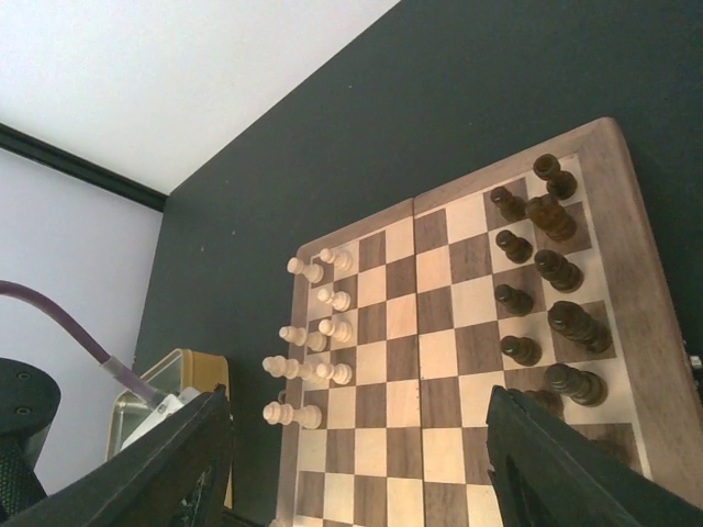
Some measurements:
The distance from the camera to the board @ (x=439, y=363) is 11.0 in.
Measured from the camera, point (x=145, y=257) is 33.7 in away.
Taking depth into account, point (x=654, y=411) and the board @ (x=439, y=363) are 4.6 in apart.
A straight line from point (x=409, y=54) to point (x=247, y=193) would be 11.3 in long.
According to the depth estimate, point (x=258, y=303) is 19.6 in from the camera.
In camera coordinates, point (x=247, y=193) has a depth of 24.0 in.
